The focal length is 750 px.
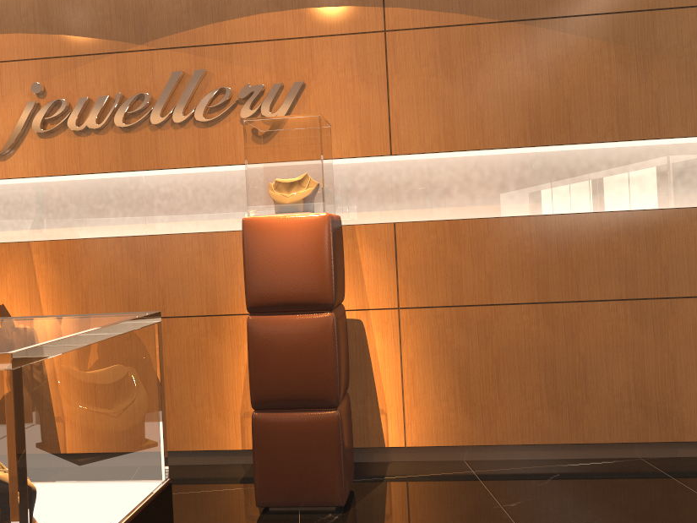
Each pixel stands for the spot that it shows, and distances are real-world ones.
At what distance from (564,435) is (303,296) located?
6.06 ft

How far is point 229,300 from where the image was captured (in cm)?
461

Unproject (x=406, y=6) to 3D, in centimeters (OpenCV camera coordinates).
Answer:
(35, -153, 443)

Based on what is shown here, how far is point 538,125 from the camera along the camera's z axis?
438cm

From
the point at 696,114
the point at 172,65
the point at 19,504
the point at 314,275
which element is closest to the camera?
the point at 19,504

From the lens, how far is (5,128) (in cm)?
473

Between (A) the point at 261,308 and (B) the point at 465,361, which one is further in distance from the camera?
(B) the point at 465,361

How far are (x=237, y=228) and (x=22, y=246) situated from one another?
1400 mm

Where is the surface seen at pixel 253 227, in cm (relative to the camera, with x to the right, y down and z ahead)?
(-48, -17, 375)

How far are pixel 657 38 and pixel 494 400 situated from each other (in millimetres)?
2307

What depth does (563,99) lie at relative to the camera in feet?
14.3

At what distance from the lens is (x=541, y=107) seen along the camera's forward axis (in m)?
4.37

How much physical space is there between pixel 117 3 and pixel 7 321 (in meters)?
3.57

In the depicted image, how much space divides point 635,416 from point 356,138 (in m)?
2.30

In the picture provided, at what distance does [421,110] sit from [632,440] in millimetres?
2287

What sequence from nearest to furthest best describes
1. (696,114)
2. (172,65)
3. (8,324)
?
(8,324), (696,114), (172,65)

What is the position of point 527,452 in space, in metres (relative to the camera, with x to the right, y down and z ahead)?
(1.07, 1.14, 4.50)

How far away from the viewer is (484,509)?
147 inches

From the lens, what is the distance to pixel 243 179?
15.0ft

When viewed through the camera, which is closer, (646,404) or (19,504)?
(19,504)

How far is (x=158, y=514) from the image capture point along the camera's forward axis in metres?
1.59

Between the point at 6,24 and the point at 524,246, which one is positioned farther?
the point at 6,24

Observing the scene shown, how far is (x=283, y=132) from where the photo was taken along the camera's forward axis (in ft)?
12.3
